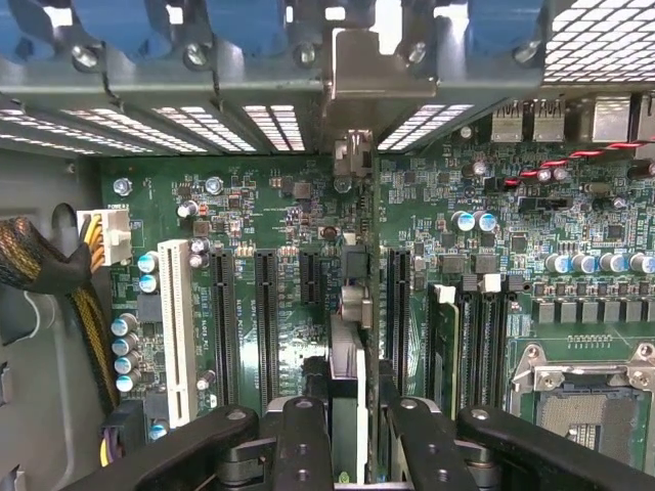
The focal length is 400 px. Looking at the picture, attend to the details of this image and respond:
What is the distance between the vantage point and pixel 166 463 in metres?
0.082

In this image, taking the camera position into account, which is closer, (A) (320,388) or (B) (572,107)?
(A) (320,388)

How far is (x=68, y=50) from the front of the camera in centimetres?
7.3

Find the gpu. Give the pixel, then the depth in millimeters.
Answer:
(348, 372), 132 millimeters

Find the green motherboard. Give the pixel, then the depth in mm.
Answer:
(276, 210), 186 mm

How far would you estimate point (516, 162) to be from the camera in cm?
18.4

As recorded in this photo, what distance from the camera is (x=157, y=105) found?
0.286ft

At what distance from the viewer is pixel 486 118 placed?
172 millimetres

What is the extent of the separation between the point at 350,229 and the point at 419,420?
0.338ft

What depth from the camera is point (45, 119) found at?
0.313 feet

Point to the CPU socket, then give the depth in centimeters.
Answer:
(584, 398), 19.8 centimeters

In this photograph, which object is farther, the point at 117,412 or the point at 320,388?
the point at 117,412

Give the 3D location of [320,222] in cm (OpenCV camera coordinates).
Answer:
(-0.3, -1.3, 18.7)

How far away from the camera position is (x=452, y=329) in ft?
0.555

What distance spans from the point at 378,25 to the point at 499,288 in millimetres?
134

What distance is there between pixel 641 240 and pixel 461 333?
9.7cm

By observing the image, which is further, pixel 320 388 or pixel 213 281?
pixel 213 281

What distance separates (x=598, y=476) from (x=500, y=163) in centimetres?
13.9

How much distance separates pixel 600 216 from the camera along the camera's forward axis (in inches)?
7.43

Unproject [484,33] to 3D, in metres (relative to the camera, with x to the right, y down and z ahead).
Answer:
(0.027, -0.036, 0.067)
